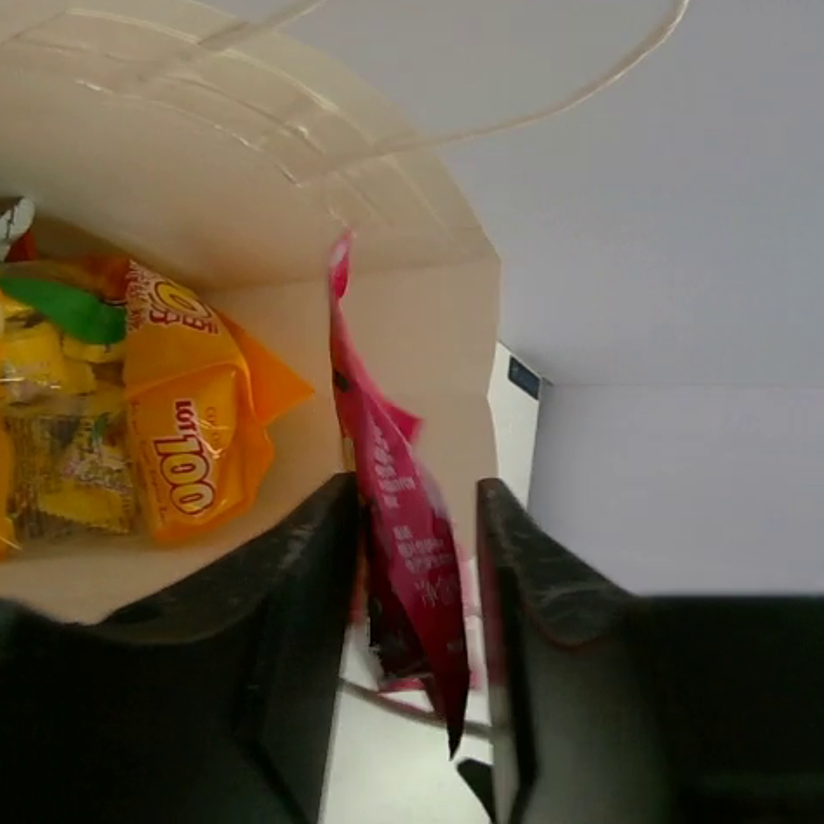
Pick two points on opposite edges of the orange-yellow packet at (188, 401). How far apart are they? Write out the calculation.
True size ≈ 6.5 cm
Endpoints: (127, 401), (299, 401)
Apparent size = 299 − 127 = 172 px
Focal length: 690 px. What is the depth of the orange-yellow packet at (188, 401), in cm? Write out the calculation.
Depth = focal length × true size ÷ apparent size = 690 × 6.5 ÷ 172 = 26.1 cm
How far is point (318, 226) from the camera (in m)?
0.282
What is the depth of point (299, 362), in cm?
32.2
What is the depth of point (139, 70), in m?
0.179
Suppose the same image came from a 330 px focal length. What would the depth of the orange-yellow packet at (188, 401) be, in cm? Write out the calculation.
Depth = focal length × true size ÷ apparent size = 330 × 6.5 ÷ 172 = 12.5 cm
